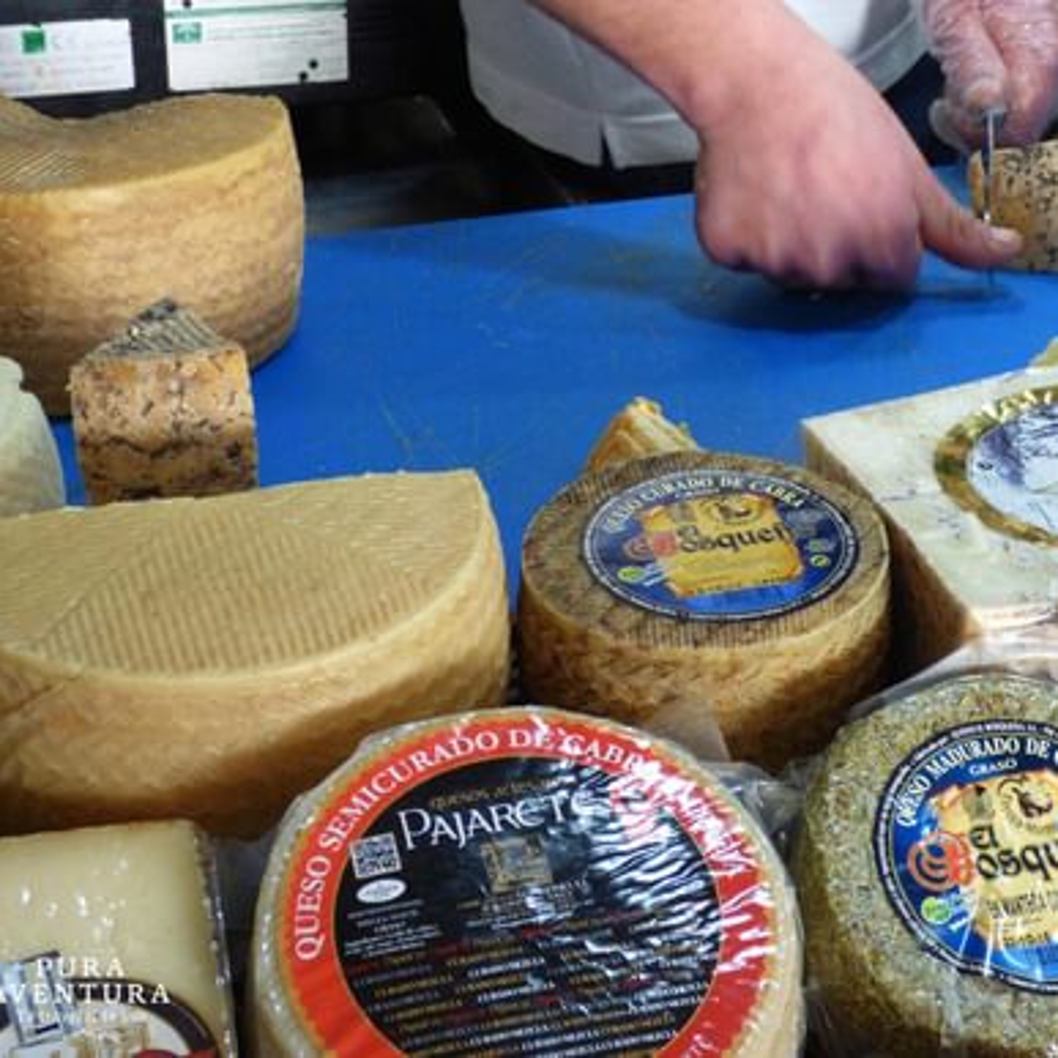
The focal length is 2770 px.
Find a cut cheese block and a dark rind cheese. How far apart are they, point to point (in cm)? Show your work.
Cut cheese block: pixel (1037, 520), depth ≈ 90.3 cm
Dark rind cheese: pixel (731, 611), depth ≈ 85.9 cm
Difference in the image plane ≈ 10.3 cm
Depth difference = 90.3 − 85.9 = 4.4 cm
Total distance = √(difference in the image plane² + depth difference²) = √(10.3² + 4.4²) = 11.2 cm
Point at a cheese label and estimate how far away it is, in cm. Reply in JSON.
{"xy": [1023, 857], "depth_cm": 80.1}
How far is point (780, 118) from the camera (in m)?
1.349
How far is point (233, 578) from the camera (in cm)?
82.6
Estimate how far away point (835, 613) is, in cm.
86.1
